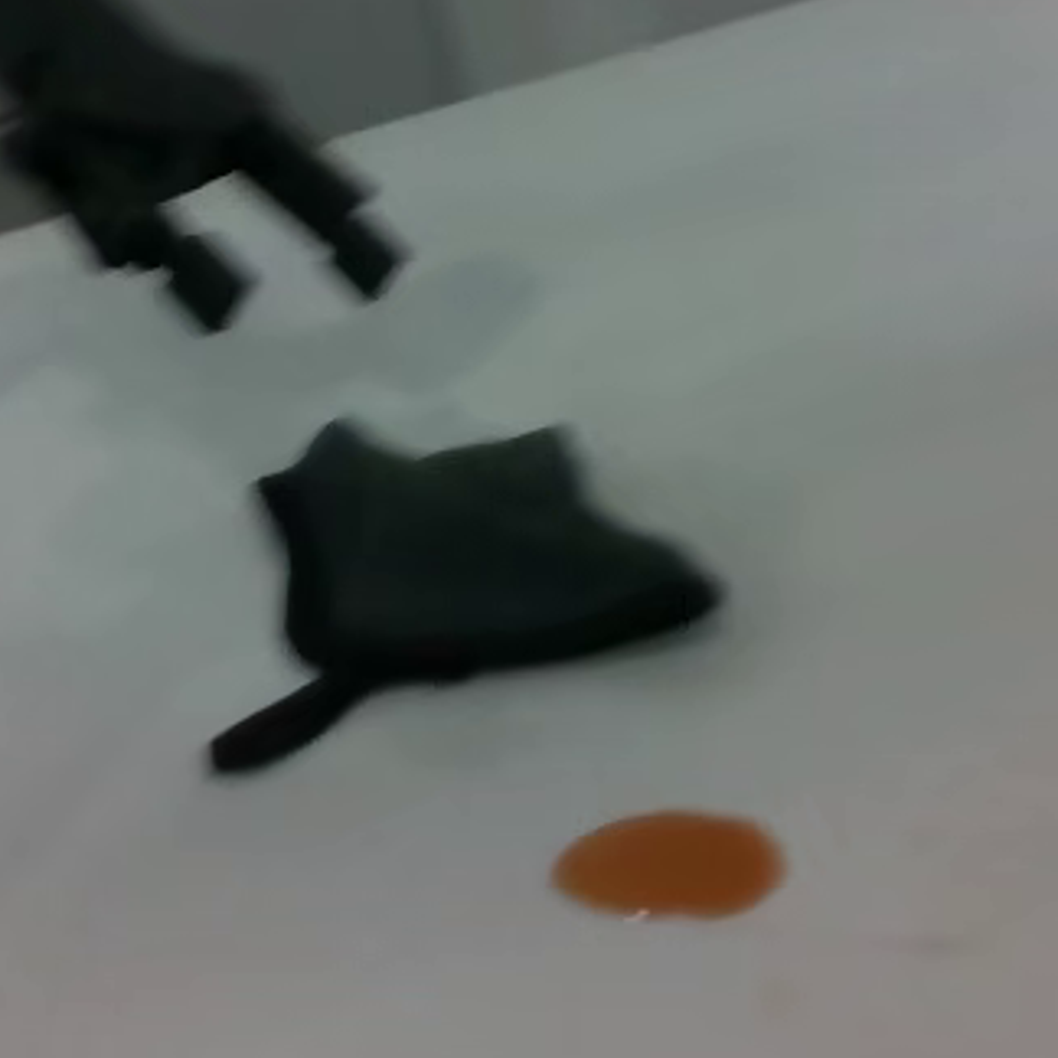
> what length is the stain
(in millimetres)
50 millimetres
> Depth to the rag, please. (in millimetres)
525 millimetres
